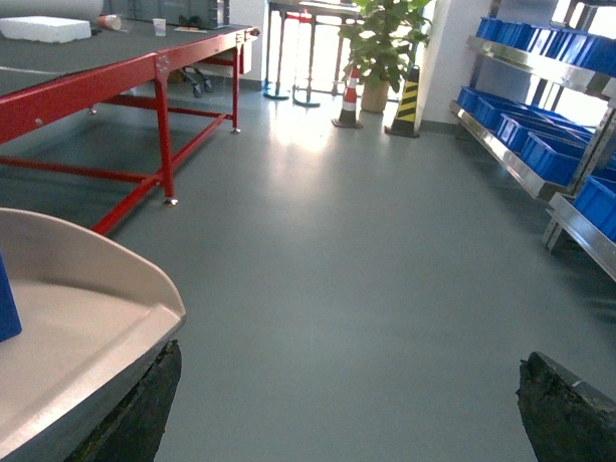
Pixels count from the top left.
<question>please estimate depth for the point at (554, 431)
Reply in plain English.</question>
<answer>In camera coordinates, the point at (554, 431) has a depth of 9.2 centimeters.</answer>
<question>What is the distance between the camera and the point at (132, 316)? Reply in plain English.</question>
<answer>From the lens, the point at (132, 316) is about 28.6 centimeters away.</answer>
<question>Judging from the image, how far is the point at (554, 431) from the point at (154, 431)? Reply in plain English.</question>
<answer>The segment joining the point at (554, 431) and the point at (154, 431) has a length of 9.1 centimeters.</answer>
